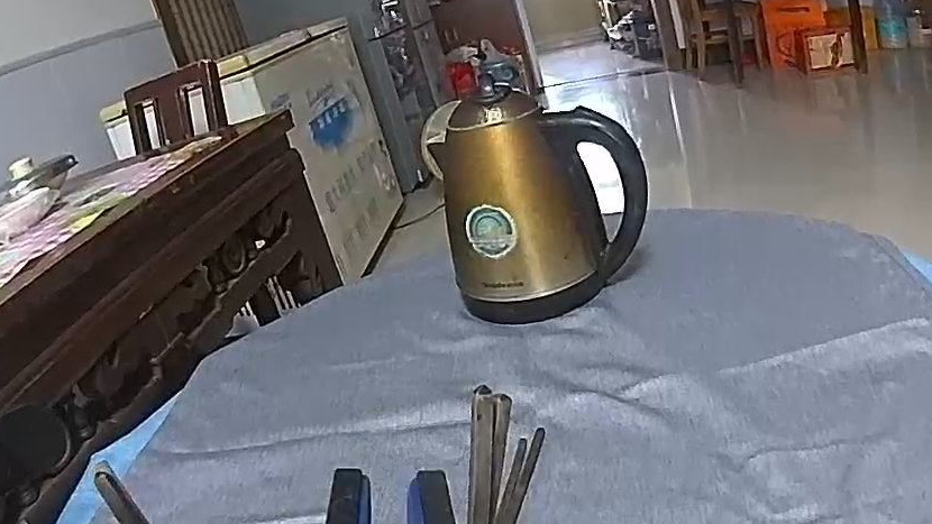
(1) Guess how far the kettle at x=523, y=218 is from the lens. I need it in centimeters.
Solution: 62.8
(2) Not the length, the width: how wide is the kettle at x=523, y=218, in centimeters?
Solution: 19.8
